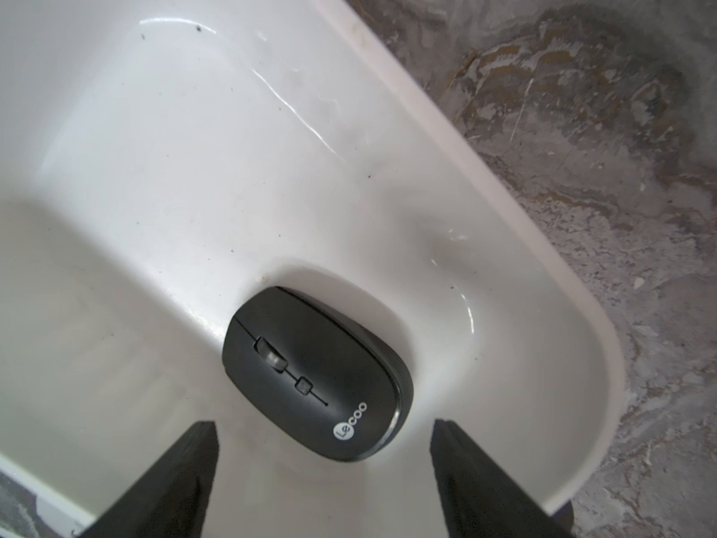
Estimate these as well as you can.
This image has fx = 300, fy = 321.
How much distance separates the camera from pixel (428,74)? Roughly is fine. -> 139 mm.
How much distance separates the camera from pixel (416,33)? Roughly is fine. -> 135 mm.
How much distance separates the camera from pixel (79,210)? Roughly is fine. -> 132 mm.
How much distance separates the camera from pixel (18,244)? Roughly is fine. -> 117 mm.
How much distance separates the camera from pixel (380,316)? Roughly is fine. -> 162 mm.
How much distance separates the camera from pixel (119,452)? Roughly is fine. -> 107 mm.
